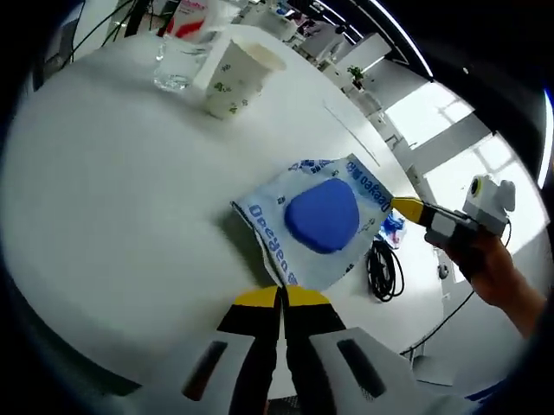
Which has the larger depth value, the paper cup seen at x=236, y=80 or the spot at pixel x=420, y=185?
the spot at pixel x=420, y=185
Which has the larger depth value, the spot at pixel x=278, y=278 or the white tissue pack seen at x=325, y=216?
the white tissue pack seen at x=325, y=216
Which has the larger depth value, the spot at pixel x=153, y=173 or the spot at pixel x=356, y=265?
the spot at pixel x=356, y=265
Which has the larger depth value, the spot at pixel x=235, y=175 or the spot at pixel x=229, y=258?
the spot at pixel x=235, y=175
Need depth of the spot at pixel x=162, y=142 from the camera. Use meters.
0.123 m
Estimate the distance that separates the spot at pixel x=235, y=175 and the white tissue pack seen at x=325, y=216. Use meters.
0.099 m
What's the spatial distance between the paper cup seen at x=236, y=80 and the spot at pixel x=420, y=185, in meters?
2.766 m
